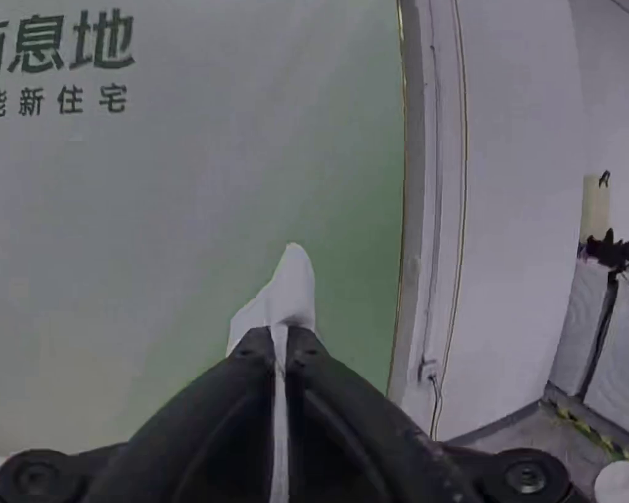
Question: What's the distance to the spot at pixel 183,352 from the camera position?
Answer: 500 mm

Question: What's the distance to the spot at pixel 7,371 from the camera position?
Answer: 416 mm

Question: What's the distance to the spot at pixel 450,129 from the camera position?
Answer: 1099 mm

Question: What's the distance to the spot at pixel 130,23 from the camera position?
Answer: 364 mm

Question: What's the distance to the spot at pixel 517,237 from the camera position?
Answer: 1305 mm

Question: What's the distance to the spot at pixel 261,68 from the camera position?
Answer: 439 mm

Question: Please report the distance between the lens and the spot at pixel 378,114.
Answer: 508 mm

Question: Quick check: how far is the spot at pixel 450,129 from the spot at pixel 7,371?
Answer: 1347 mm

